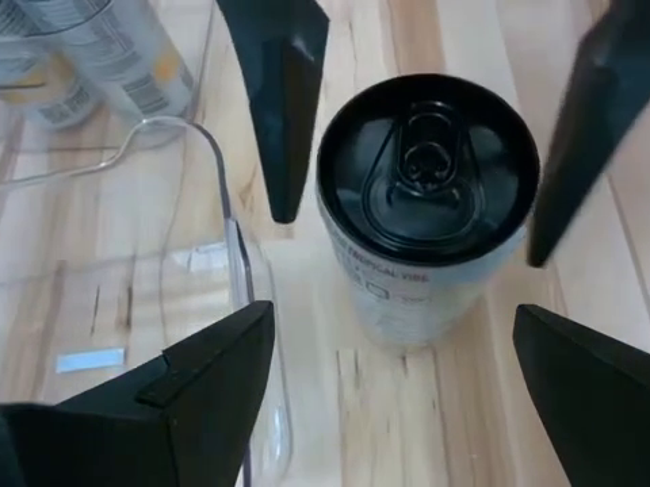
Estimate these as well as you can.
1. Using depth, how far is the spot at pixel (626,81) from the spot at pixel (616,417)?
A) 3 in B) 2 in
A
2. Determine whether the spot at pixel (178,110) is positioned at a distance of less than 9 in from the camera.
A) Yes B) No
B
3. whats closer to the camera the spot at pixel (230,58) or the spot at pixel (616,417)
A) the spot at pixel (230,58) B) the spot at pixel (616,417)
B
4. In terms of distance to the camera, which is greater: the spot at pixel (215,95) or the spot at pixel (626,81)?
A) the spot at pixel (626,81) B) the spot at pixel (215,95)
B
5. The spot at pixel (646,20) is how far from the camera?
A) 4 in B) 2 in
A
